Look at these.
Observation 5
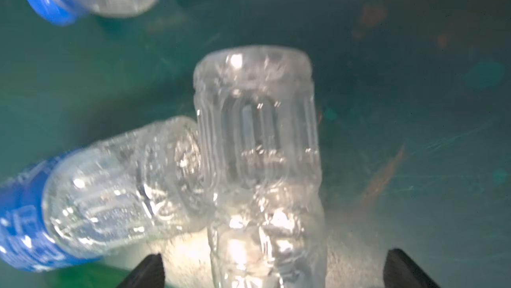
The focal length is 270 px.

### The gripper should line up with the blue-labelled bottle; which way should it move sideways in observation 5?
Left

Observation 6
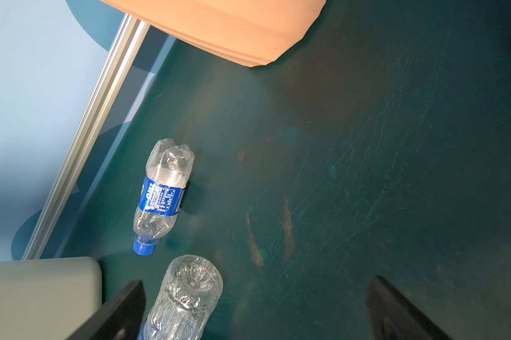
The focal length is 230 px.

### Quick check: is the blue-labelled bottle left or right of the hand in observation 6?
Left

